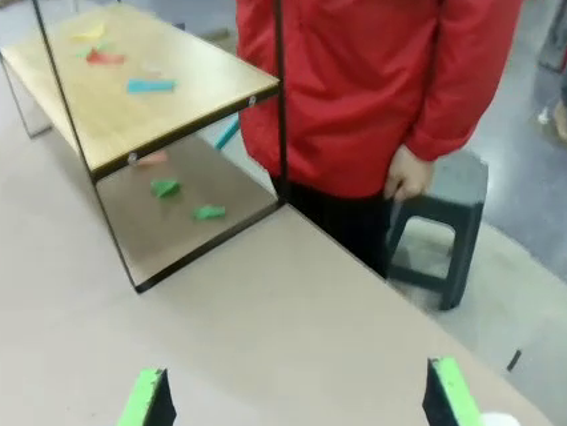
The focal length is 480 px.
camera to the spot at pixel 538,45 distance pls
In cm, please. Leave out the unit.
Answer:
296.8
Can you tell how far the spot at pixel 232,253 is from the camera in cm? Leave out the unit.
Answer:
52.0
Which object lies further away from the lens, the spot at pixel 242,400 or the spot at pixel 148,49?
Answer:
spot at pixel 148,49
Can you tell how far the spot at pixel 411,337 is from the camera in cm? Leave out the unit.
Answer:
43.8
